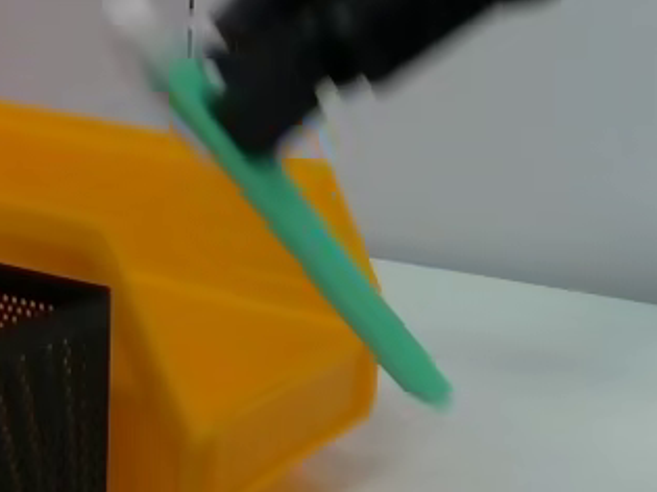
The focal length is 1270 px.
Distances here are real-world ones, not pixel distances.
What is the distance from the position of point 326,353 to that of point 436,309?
0.917ft

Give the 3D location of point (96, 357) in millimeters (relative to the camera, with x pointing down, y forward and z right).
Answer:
(31, 353, -63)

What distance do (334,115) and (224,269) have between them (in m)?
0.347

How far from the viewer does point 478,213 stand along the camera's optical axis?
83.6 cm

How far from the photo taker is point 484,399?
1.966ft

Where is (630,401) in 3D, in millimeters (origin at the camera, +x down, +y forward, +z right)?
(76, 608, 147)

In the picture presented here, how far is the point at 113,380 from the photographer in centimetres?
38.5

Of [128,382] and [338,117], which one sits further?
[338,117]

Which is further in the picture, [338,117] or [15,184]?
[338,117]

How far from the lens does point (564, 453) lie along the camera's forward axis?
1.773ft

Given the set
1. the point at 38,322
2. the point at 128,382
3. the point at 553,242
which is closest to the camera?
the point at 38,322

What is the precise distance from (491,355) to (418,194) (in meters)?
0.208

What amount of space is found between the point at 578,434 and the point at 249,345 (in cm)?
15.7

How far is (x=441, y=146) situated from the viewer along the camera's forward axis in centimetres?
83.4

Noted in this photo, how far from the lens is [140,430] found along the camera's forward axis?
387 mm

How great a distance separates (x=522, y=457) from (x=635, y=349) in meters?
0.177

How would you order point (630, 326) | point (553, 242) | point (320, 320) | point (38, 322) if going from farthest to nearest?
point (553, 242), point (630, 326), point (320, 320), point (38, 322)

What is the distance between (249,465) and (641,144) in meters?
0.458

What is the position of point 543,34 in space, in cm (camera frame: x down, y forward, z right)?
(-13.4, 79.7, 13.6)

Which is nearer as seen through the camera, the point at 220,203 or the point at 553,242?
the point at 220,203

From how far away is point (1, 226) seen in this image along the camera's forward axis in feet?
1.322

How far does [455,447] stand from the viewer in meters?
0.541

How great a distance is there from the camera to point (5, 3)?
854mm
